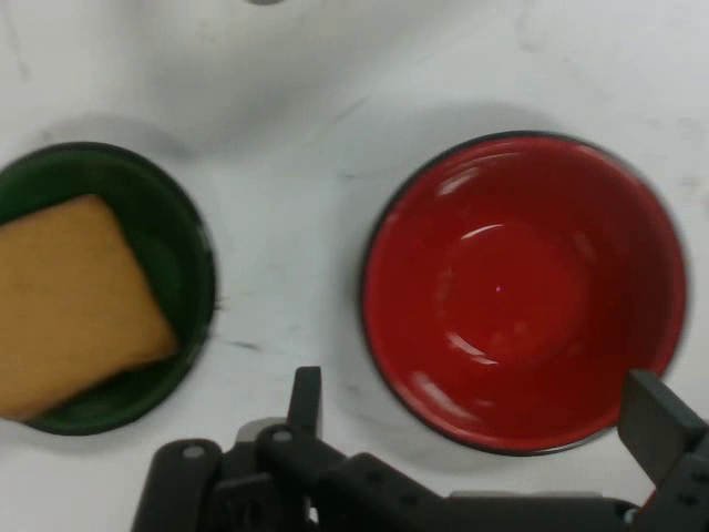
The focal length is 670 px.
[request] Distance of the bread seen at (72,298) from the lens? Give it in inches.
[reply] 14.5
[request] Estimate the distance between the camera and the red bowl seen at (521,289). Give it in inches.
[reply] 15.0
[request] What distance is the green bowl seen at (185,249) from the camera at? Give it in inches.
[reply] 14.9
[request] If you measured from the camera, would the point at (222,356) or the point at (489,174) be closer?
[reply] point at (489,174)
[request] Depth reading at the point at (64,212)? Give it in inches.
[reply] 14.7
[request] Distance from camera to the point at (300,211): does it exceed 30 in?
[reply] no
